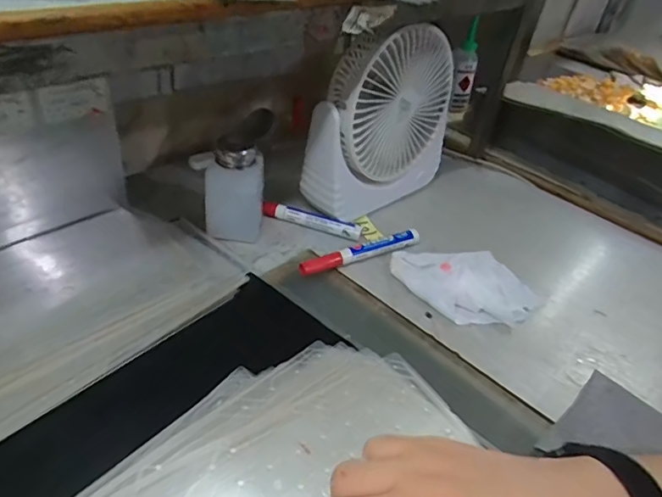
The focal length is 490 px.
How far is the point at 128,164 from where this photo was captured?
0.63 metres

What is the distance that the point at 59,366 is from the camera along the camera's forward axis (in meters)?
0.35

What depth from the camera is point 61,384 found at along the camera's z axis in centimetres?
34.2

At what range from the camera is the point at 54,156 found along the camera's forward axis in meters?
0.43

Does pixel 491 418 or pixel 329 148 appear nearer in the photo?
pixel 491 418

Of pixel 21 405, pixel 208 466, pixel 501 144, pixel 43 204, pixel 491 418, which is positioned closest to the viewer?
pixel 208 466

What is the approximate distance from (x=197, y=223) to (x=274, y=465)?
299 millimetres

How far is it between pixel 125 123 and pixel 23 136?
0.691ft

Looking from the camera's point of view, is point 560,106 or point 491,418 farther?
point 560,106

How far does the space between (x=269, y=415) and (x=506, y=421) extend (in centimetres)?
19.1

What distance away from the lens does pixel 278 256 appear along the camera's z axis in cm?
50.6

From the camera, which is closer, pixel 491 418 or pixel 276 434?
pixel 276 434

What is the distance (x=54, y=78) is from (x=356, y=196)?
0.36 meters

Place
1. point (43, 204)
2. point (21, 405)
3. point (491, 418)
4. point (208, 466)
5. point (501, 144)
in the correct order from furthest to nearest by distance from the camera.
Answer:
point (501, 144), point (43, 204), point (491, 418), point (21, 405), point (208, 466)

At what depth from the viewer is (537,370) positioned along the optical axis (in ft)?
1.37

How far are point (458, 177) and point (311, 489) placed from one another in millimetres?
512

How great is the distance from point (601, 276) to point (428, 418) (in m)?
0.32

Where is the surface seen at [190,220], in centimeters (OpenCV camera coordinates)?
(-15.0, -3.0, 52.2)

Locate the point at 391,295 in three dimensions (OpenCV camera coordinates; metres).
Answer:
(0.058, 0.046, 0.474)

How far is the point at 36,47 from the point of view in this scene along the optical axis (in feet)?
0.77

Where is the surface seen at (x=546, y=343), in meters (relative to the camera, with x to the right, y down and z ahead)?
(0.196, 0.086, 0.446)

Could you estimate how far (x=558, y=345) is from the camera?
44.6 cm

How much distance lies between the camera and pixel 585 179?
0.71 m
